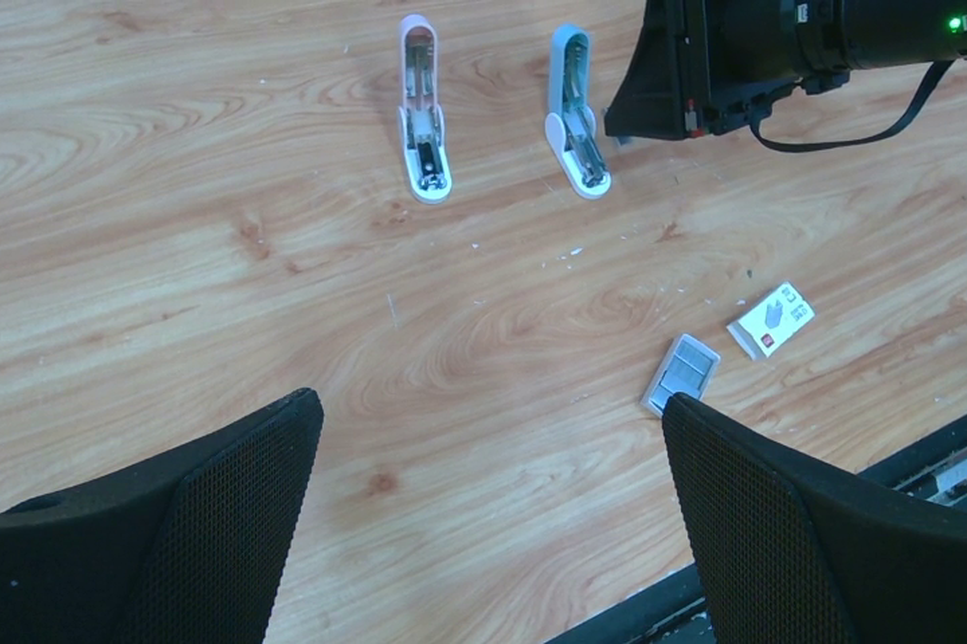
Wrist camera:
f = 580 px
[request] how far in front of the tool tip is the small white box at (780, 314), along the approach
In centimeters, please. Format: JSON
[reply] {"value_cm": 18.3}
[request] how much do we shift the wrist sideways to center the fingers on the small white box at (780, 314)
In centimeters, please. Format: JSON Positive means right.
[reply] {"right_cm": 19.5}
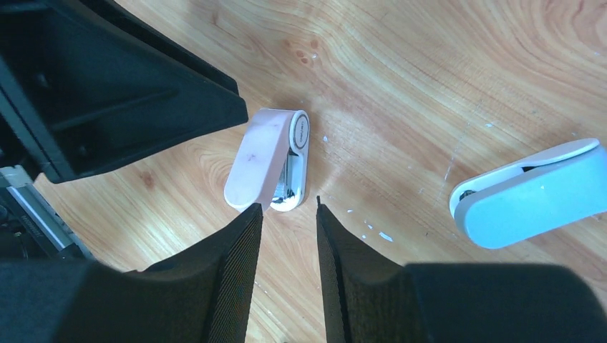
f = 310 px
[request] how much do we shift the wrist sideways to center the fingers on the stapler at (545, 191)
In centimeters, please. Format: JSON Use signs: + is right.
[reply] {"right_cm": 10.4}
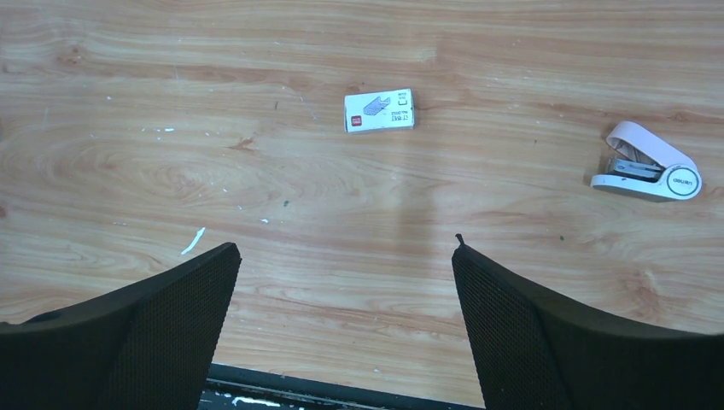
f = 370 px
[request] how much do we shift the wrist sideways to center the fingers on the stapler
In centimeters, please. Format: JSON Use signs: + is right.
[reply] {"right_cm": 22.9}
